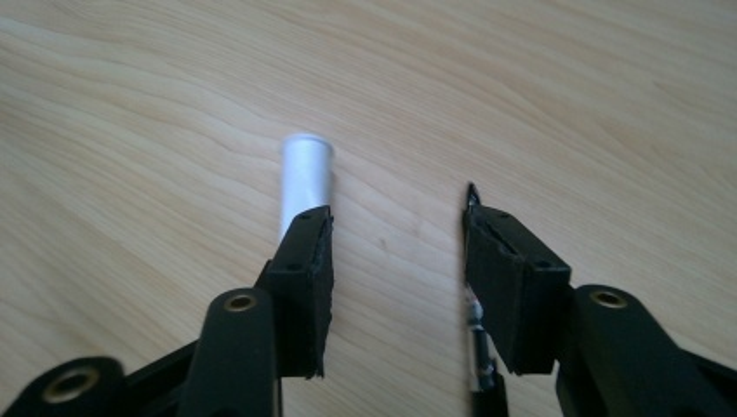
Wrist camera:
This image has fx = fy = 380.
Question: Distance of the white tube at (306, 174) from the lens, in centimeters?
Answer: 17.3

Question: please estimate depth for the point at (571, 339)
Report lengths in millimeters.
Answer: 69

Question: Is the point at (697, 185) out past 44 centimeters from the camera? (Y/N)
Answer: N

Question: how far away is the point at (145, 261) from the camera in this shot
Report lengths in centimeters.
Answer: 17.3

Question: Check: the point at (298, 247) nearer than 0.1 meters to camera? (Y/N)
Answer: Y

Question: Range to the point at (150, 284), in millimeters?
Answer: 168

